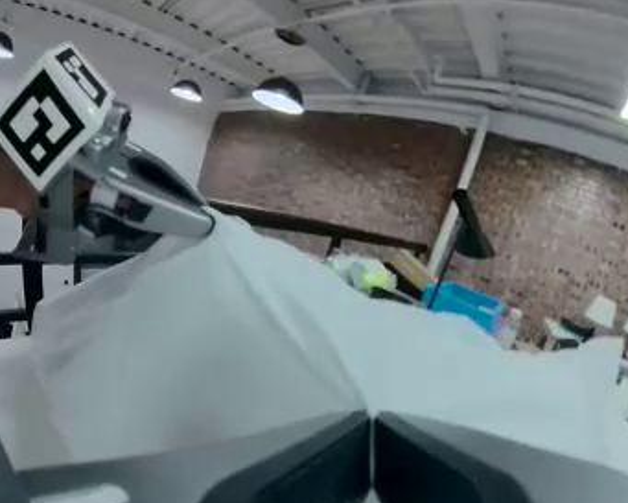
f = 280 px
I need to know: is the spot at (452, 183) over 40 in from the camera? yes
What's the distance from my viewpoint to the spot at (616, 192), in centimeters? approximately 161.7 cm
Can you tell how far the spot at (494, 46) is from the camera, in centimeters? approximately 167.9 cm
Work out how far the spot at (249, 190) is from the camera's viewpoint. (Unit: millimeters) approximately 5082 mm
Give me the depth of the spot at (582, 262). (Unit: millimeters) approximately 1797 mm
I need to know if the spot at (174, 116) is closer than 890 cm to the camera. yes
